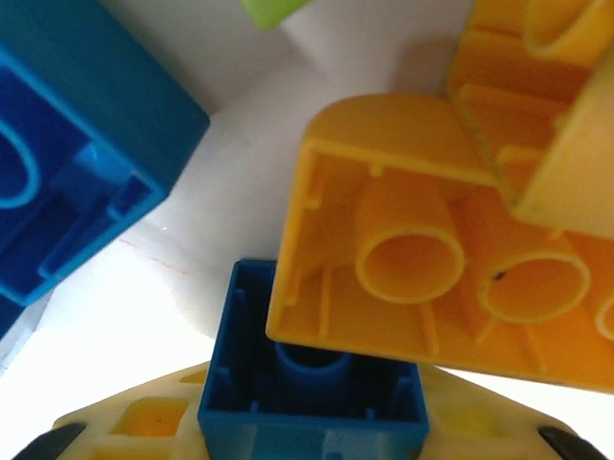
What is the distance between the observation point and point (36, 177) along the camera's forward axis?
0.148ft

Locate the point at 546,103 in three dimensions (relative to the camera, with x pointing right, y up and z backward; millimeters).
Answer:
(29, 15, -51)

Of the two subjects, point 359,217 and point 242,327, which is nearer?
point 359,217

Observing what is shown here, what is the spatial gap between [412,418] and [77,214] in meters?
0.061

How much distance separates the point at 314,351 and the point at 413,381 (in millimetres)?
17

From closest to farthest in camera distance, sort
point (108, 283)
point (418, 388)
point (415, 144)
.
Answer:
1. point (415, 144)
2. point (418, 388)
3. point (108, 283)

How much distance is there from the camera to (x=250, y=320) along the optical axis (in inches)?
3.12

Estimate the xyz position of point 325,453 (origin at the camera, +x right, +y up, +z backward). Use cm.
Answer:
(0.3, -3.3, -6.1)

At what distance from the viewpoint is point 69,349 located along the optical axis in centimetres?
10.4

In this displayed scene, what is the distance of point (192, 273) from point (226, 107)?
0.037 meters

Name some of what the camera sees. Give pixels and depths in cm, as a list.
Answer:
- orange brick [444, 261]: 5.2 cm
- small blue brick [312, 385]: 6.7 cm

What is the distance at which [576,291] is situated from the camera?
0.168ft

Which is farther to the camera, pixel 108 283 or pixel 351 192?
pixel 108 283

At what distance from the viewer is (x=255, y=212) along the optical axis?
7.3 cm

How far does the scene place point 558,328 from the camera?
62mm

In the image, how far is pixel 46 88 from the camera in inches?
1.44

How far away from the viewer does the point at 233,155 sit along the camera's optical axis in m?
0.066
